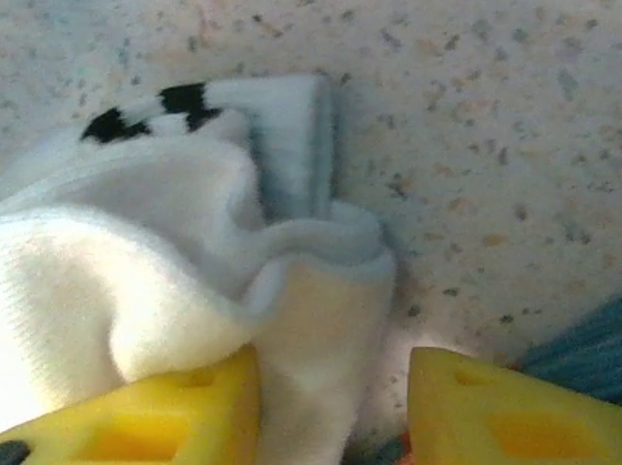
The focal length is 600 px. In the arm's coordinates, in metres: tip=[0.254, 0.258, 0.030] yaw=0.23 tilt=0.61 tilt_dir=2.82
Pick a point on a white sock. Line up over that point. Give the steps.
White sock: at (138, 272)
Going straight down, the gripper lands at: (334, 375)
Offset right in the image ~ -0.011 m
Offset up in the image ~ 0.023 m
Image right, in the arm's axes = (cos(yaw), sin(yaw)) = (cos(0.23), sin(0.23)) = (0.974, 0.228)
Image up, in the arm's axes = (-sin(yaw), cos(yaw)) = (-0.228, 0.974)
Move = offset right * image right + offset up * image up = -0.011 * (0.974, 0.228) + 0.023 * (-0.228, 0.974) = (-0.016, 0.020) m
Goal = tip + move = (0.254, 0.258) + (-0.016, 0.020) = (0.238, 0.278) m
Distance to move = sqrt((-0.016)**2 + 0.020**2) = 0.026 m
Already lined up (within 0.02 m)? 0.026 >= 0.02, so no
